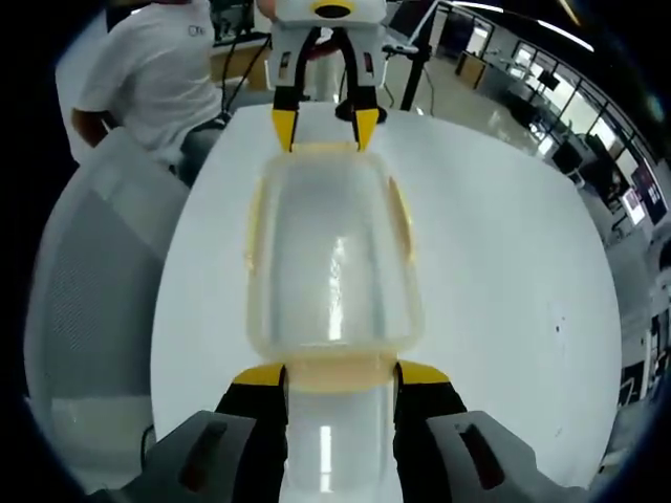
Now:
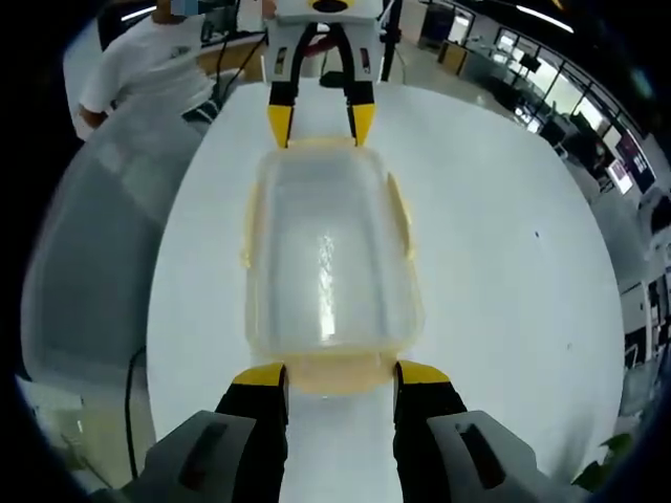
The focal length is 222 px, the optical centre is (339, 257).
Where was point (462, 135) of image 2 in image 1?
[498, 198]
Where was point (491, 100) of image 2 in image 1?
[506, 116]
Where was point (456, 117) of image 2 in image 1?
[491, 169]
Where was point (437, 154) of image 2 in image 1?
[472, 237]
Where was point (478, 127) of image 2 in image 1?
[513, 180]
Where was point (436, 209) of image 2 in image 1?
[462, 326]
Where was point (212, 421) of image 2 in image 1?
on the gripper
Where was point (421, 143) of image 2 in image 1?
[456, 219]
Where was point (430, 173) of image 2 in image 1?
[462, 271]
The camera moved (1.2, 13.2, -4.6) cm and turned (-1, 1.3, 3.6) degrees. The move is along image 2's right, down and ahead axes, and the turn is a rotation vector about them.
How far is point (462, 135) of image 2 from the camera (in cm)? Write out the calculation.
Match in image 1: (498, 198)
Lens distortion: too large to triangulate
Depth ≈ 37.3 cm
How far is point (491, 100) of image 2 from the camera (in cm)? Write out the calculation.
Match in image 1: (506, 116)
Lens distortion: too large to triangulate
Depth ≈ 247.8 cm
